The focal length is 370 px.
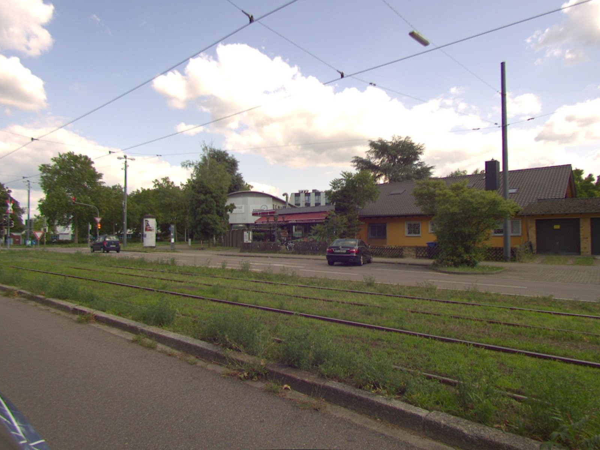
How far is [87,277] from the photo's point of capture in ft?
45.0

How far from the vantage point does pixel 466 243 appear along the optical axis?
57.4 feet

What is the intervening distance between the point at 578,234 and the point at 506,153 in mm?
7594

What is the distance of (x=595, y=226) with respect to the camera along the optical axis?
2266 cm

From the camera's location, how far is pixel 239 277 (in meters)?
13.3

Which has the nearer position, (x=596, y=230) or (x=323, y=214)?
(x=596, y=230)

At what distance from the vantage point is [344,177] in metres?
33.9

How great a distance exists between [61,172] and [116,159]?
136 feet

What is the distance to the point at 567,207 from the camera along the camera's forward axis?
2384cm

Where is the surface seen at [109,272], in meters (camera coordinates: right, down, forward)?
(-8.24, 1.99, 16.30)

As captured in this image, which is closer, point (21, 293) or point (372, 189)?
point (21, 293)

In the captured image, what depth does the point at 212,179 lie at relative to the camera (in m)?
46.8

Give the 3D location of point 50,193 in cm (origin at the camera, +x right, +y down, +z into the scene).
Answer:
(-4964, -605, 7487)

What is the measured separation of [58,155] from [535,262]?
84.7 m

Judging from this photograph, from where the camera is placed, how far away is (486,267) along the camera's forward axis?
18.4m

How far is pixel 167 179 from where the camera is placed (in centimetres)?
7164

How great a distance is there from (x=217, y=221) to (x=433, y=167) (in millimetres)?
39717

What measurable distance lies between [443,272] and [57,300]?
14.1m

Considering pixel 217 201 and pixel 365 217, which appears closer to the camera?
pixel 365 217

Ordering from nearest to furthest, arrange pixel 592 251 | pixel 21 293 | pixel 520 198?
pixel 21 293 < pixel 592 251 < pixel 520 198

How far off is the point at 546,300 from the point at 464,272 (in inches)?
312

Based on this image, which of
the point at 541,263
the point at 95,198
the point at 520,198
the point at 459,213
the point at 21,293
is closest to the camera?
the point at 21,293

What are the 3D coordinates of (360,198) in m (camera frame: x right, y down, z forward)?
(5.47, -2.30, 33.75)
